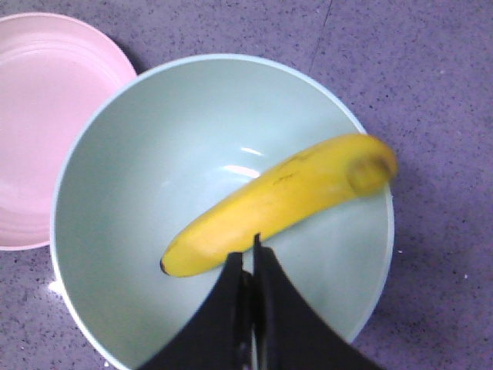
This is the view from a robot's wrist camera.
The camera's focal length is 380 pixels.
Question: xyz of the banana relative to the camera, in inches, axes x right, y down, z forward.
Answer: (2.3, -0.2, 8.4)

